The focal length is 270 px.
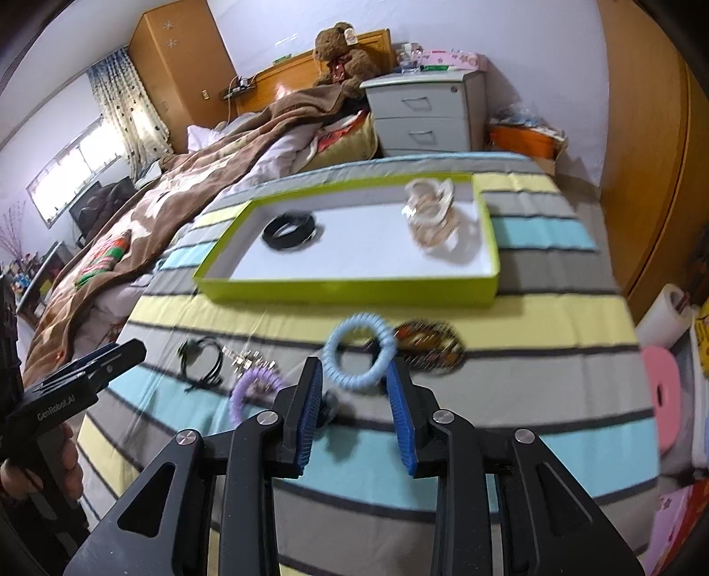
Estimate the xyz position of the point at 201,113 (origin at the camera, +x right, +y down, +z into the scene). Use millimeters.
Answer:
(-1179, -1438, 1526)

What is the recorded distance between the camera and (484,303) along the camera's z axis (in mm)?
176

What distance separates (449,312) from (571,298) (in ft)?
0.338

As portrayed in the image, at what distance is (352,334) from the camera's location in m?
0.197

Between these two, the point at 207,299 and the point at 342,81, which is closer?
the point at 207,299

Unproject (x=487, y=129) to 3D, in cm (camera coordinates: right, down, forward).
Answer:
(58.3, -72.9, 91.3)

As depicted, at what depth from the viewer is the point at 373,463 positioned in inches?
5.33

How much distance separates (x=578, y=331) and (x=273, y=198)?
0.354 meters

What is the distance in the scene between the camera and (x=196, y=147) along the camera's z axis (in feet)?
5.037

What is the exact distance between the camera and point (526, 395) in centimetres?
13.3

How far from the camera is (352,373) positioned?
0.178m

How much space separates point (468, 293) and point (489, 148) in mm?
1079

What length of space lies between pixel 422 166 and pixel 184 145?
247.8 cm

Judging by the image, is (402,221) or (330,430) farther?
(402,221)

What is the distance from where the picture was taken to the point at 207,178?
864mm

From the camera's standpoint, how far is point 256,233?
0.328 m

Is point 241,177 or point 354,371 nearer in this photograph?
point 354,371
